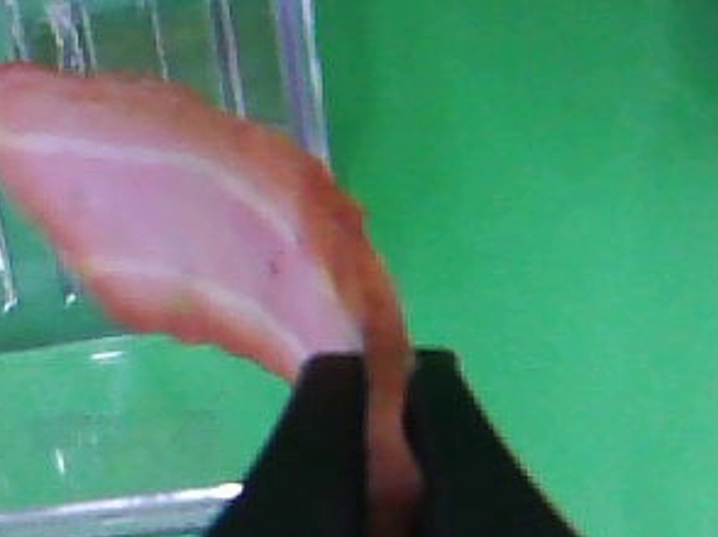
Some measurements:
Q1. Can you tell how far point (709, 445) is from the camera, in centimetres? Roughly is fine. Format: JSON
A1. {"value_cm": 23}

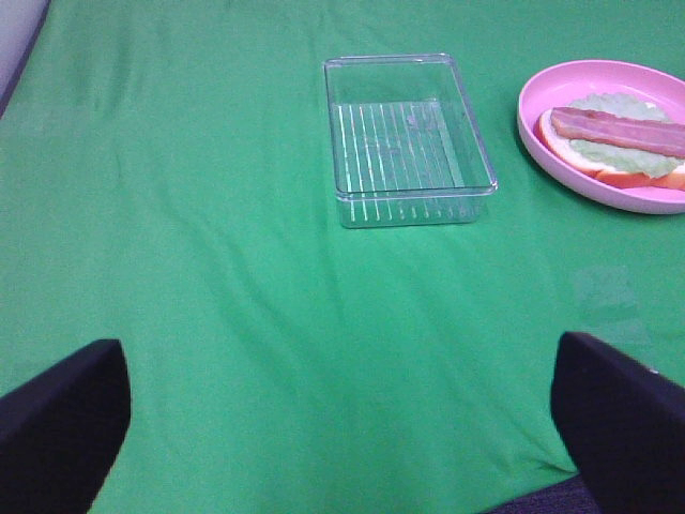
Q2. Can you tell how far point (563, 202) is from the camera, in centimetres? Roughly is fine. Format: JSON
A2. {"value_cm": 48}

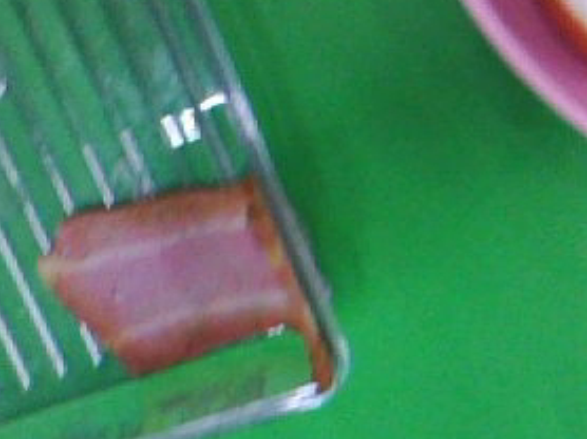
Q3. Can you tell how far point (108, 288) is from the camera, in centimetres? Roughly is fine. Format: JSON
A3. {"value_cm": 28}

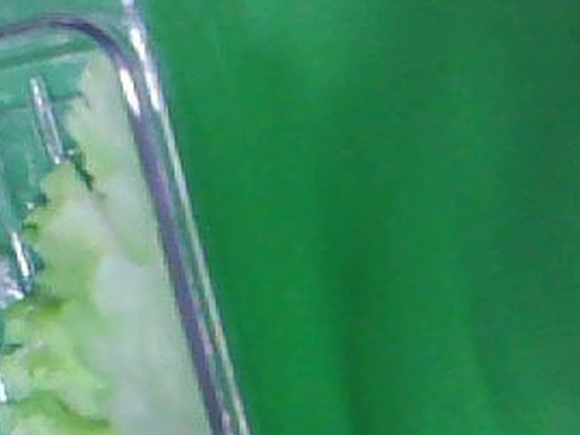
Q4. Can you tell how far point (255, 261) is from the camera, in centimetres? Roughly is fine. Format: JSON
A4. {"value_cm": 18}

